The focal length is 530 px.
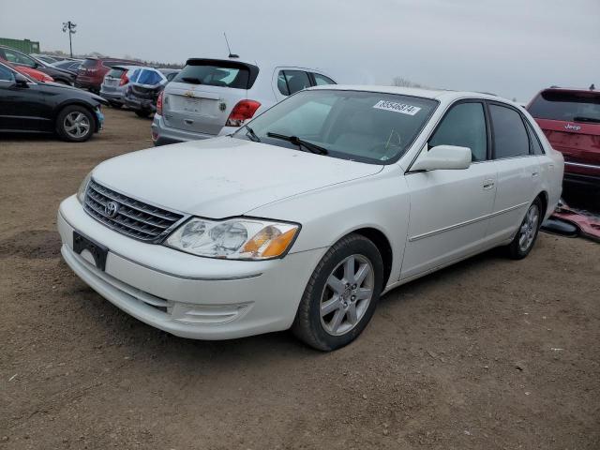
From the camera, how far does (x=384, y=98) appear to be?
13.3 ft

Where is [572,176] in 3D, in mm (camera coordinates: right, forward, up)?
(3645, 7102, 646)

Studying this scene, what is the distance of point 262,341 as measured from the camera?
3242mm

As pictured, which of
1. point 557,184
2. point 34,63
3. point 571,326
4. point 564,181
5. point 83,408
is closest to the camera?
point 83,408

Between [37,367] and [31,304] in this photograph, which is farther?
[31,304]

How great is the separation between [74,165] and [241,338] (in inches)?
223

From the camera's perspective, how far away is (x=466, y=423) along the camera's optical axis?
2.68 m

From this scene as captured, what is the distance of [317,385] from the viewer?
2.86 m

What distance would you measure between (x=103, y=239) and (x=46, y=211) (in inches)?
113

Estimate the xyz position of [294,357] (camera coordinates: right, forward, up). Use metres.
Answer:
(-0.03, 3.10, -0.78)

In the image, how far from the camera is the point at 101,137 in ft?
36.4

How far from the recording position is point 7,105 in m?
8.92

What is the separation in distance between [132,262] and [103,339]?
2.27 ft

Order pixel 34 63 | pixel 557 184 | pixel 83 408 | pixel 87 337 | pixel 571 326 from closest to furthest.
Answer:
pixel 83 408 < pixel 87 337 < pixel 571 326 < pixel 557 184 < pixel 34 63

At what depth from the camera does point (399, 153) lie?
3.56 metres

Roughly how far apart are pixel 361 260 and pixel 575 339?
175 cm

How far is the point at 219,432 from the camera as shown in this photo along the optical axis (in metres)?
2.44

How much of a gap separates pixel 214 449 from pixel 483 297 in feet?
8.97

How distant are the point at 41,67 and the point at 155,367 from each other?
1965 cm

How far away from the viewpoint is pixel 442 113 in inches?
152

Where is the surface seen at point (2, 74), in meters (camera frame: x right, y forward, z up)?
(-4.98, 8.88, 2.52)

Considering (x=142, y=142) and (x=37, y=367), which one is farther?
(x=142, y=142)
